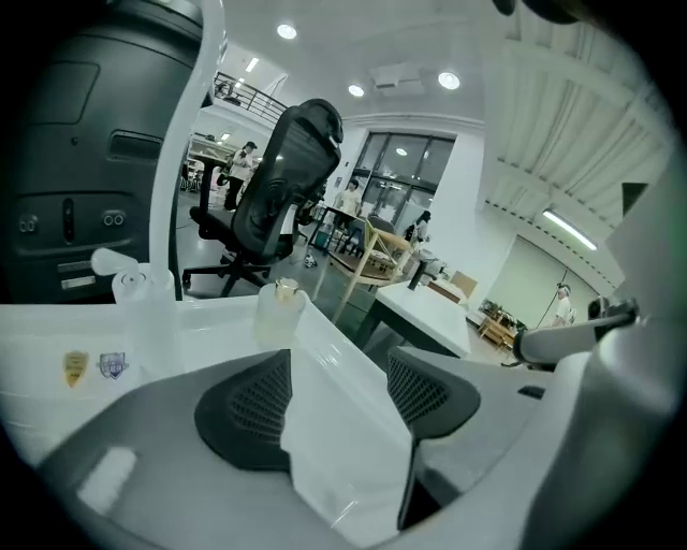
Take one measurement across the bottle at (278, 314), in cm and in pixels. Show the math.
Actual span: about 6.3 cm
Edge pixels: (256, 310), (300, 318)
Span in the image = sqrt((300 - 256)^2 + (318 - 310)^2) = 45 px
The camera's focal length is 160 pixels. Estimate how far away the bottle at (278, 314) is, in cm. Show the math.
Depth = focal length * actual span / span in the image = 160 * 6.3 / 45 = 22.4 cm
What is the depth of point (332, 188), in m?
5.994
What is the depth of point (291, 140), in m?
0.509
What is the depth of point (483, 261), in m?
3.321
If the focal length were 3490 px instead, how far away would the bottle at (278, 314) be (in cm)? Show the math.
Depth = focal length * actual span / span in the image = 3490 * 6.3 / 45 = 488.6 cm
